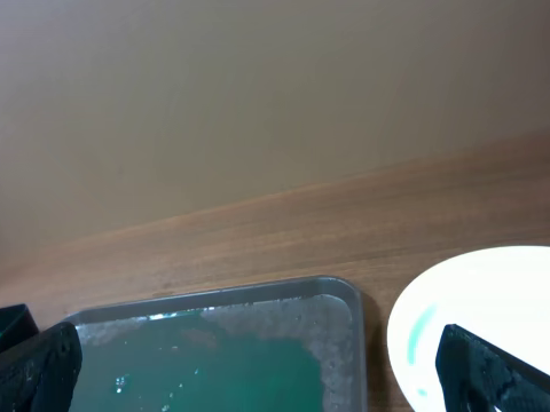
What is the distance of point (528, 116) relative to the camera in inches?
20.90

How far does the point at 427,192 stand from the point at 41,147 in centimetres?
67.4

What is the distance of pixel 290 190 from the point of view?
639 millimetres

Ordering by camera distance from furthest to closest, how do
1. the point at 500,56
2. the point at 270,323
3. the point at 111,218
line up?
1. the point at 111,218
2. the point at 500,56
3. the point at 270,323

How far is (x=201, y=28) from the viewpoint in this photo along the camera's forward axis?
1.753 feet

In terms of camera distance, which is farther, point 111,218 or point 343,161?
point 111,218

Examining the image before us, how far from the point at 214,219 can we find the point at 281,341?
13.21 inches

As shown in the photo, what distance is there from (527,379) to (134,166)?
68.2 centimetres

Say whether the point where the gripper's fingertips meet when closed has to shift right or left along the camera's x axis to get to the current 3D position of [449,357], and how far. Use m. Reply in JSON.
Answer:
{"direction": "right", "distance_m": 0.046}

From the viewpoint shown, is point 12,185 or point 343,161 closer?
point 343,161

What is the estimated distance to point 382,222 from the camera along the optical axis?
46.5cm

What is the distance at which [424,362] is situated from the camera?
274 millimetres

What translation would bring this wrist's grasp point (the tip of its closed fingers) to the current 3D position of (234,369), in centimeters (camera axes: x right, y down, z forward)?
(-3.2, 11.1, 23.5)

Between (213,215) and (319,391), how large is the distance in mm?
414

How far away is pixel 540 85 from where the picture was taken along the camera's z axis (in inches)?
20.09

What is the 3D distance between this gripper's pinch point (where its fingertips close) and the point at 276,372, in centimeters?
24.3

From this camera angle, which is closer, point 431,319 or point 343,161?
point 431,319

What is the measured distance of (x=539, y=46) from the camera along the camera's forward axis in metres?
0.488

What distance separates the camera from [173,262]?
0.551 meters

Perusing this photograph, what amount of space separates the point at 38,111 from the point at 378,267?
63.3 centimetres

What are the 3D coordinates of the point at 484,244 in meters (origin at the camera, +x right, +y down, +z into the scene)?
(0.204, 0.038, 0.371)

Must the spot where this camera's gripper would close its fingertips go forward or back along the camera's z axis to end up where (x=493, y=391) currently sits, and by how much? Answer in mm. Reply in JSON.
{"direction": "back", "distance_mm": 19}

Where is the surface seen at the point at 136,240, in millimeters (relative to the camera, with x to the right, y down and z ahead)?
(-252, 64, 667)

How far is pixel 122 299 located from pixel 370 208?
0.362 m

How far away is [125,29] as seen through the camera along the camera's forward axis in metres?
0.551

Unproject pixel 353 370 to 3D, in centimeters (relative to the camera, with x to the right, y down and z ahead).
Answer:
(6.1, 12.8, 29.2)

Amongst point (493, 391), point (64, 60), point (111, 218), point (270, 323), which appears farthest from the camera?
point (111, 218)
